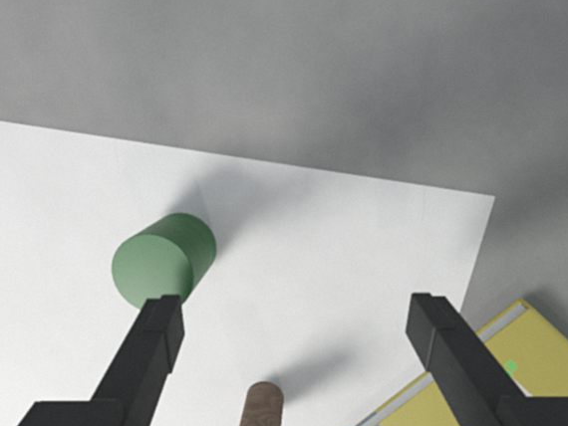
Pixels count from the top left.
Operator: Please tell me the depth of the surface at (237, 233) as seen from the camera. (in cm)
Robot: approx. 19.2 centimeters
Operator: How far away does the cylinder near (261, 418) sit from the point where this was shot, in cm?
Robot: approx. 18.6 centimeters
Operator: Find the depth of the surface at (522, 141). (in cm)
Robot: approx. 17.0 centimeters
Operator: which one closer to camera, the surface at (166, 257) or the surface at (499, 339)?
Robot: the surface at (166, 257)
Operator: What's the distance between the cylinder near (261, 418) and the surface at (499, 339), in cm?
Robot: approx. 13.2 centimeters
